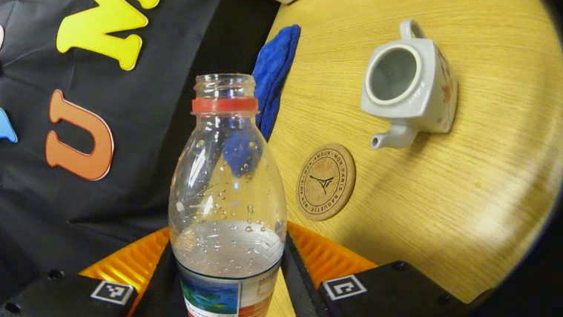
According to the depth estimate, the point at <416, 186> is 17.7 centimetres from the camera.
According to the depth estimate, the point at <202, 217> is 9.7 centimetres from the camera.
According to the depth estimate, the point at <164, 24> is 45.2 centimetres from the camera.
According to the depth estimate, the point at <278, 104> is 43.5 centimetres from the camera.
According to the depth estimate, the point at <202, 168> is 9.6 centimetres from the camera.
